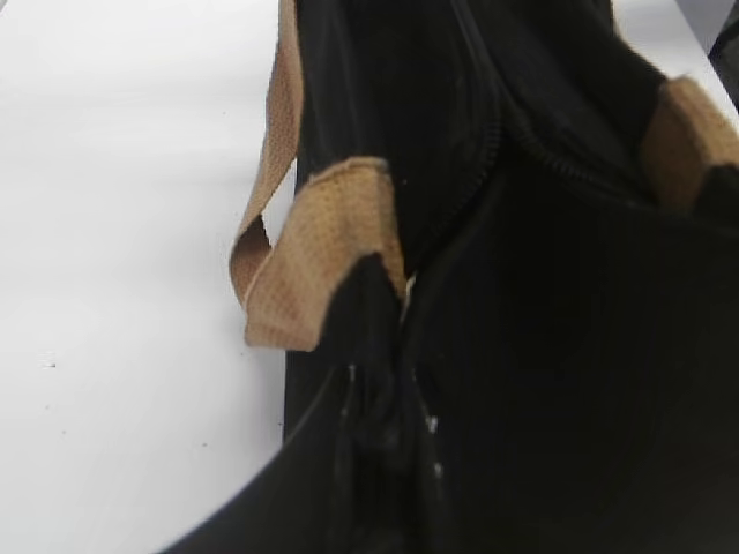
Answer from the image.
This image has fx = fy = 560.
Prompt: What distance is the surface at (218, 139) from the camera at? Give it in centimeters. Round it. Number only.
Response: 34

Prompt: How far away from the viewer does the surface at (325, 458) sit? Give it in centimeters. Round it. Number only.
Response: 8

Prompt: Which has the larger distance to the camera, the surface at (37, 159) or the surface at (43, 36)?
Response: surface at (43, 36)

